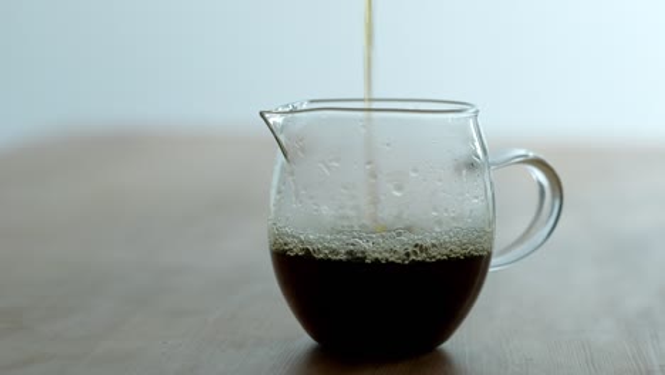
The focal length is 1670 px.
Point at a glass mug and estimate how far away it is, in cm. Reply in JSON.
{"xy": [391, 219], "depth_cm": 58.8}
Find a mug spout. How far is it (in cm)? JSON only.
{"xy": [274, 128], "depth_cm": 60.7}
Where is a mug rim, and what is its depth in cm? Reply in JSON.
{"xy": [378, 107], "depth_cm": 65.1}
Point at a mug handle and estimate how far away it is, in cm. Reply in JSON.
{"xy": [542, 210], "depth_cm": 65.8}
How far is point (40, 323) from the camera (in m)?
0.654
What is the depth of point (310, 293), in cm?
59.9
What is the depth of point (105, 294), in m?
0.705
